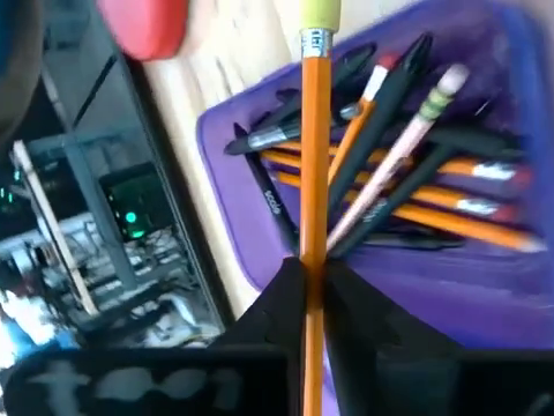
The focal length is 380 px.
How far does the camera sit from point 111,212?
2681 millimetres

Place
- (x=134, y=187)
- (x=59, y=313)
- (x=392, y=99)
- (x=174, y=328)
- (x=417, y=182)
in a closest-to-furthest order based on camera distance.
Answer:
(x=392, y=99), (x=417, y=182), (x=134, y=187), (x=59, y=313), (x=174, y=328)

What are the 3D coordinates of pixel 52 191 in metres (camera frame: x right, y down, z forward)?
(-1.596, -0.119, 2.666)

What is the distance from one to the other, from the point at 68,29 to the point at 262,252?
11.344 feet

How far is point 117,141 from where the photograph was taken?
9.830 feet

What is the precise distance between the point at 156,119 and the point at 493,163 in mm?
358

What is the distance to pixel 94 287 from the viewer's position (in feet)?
9.43

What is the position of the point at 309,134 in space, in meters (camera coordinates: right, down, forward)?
(0.008, -0.018, 0.091)

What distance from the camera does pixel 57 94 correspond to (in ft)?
10.43

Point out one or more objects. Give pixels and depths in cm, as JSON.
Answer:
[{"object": "orange pencil", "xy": [314, 173], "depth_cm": 9.3}]

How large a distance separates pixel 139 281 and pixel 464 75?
10.176 feet

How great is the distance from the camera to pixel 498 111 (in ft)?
0.46

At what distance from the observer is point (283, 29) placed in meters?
0.23

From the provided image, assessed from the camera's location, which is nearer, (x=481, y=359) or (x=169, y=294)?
(x=481, y=359)

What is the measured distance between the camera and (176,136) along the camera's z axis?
403mm

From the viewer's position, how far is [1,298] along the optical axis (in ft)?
10.06

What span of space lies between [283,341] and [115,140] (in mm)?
3253

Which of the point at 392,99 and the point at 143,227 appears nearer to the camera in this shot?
the point at 392,99
